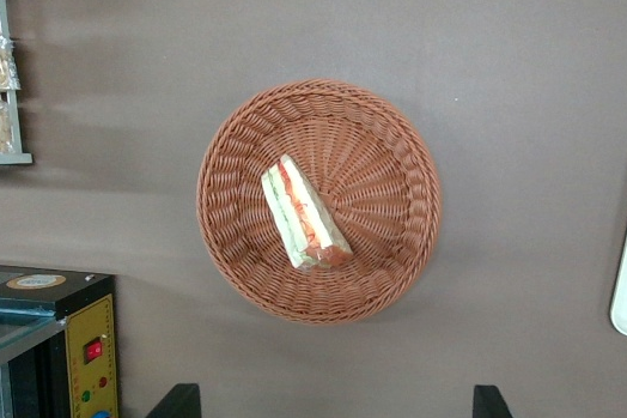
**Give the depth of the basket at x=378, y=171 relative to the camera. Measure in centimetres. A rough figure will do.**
Roughly 58cm.

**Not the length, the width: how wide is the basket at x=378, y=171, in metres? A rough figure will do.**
Roughly 0.29m.

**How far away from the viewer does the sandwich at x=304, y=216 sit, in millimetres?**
Roughly 512mm.

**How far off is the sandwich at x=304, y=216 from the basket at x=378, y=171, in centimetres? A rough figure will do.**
Roughly 12cm.

